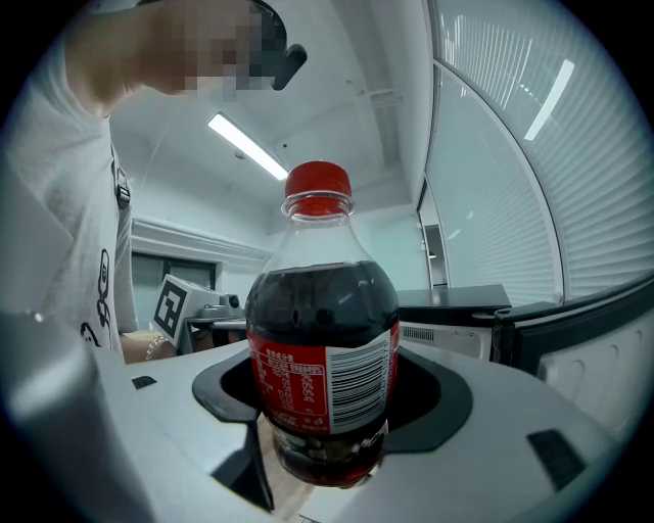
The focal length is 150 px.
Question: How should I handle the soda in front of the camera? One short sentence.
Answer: Grip it gently around the body and keep it upright without shaking it.

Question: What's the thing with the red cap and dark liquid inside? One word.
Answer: Bottle

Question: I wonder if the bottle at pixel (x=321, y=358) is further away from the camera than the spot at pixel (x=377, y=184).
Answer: nope

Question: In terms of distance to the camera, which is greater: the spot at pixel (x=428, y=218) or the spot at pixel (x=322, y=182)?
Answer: Probably the spot at pixel (x=428, y=218).

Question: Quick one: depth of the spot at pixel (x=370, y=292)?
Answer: Somewhere near 68 millimetres.

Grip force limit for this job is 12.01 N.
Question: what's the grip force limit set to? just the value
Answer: 12.01 N

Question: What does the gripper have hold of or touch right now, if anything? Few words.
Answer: a bottle of dark soda

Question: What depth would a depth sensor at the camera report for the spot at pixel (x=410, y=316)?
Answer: Its depth is about 187 millimetres.

